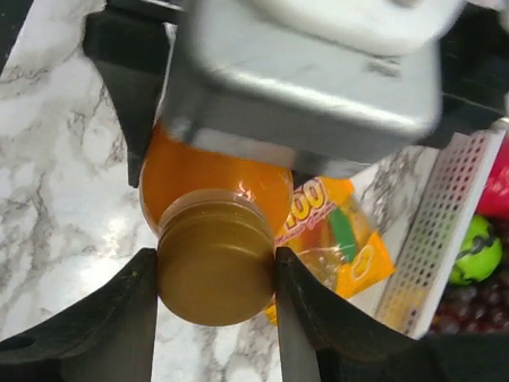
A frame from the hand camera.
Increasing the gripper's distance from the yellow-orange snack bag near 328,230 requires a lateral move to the left.
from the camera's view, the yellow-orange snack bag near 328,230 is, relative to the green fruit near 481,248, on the left.
